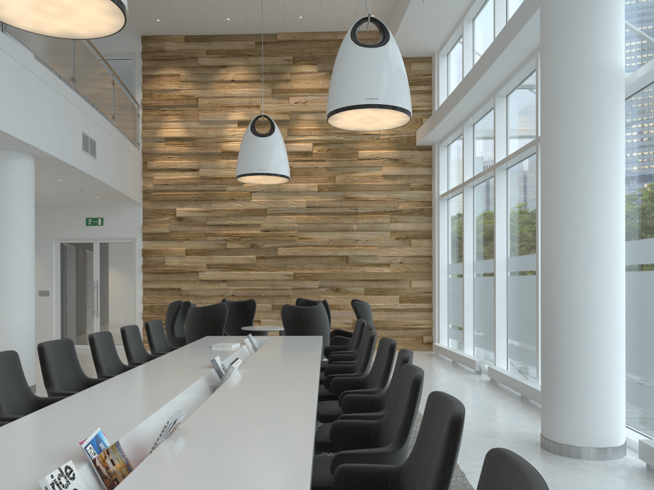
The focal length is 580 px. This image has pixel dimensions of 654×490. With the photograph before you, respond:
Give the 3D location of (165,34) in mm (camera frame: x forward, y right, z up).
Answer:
(12571, -3420, 4448)

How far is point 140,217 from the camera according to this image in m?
12.4

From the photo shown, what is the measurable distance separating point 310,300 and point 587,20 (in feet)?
22.7

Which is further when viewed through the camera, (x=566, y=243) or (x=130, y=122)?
(x=130, y=122)

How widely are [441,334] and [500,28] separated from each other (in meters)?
5.79

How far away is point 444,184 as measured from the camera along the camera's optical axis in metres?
11.9

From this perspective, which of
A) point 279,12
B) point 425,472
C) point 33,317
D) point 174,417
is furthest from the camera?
point 279,12

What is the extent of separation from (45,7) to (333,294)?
908cm

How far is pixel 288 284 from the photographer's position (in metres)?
12.2

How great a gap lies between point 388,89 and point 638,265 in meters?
2.79

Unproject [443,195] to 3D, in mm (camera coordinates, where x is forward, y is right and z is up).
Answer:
(11535, 2314, 973)

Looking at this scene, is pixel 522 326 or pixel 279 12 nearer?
pixel 522 326

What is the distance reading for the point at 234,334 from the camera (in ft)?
34.4

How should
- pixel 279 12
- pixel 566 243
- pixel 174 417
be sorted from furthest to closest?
pixel 279 12 → pixel 566 243 → pixel 174 417

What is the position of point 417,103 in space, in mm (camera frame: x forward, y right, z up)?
(12273, 1879, 2935)

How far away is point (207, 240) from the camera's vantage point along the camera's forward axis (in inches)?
483

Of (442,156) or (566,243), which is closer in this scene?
(566,243)

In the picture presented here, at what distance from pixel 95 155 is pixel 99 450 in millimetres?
7835

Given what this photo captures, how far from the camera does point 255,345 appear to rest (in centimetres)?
669

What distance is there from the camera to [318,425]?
5606 mm

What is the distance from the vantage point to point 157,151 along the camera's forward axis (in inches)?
490

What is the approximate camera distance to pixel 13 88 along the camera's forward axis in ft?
21.9

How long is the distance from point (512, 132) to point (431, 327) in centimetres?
485
